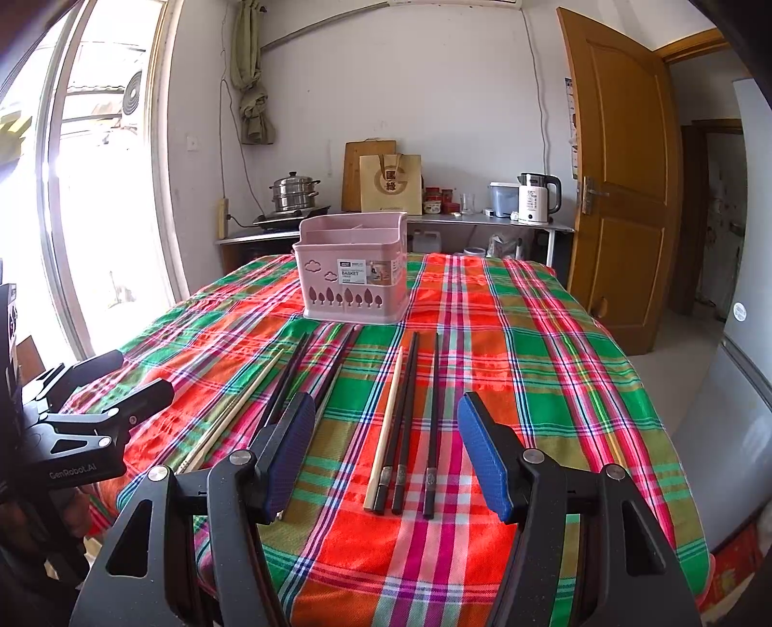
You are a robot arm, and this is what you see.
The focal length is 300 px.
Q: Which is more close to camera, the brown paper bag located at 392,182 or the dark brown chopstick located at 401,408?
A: The dark brown chopstick
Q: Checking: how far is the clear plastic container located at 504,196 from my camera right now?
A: 1.336 metres
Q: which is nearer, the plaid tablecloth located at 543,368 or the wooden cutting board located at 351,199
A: The plaid tablecloth
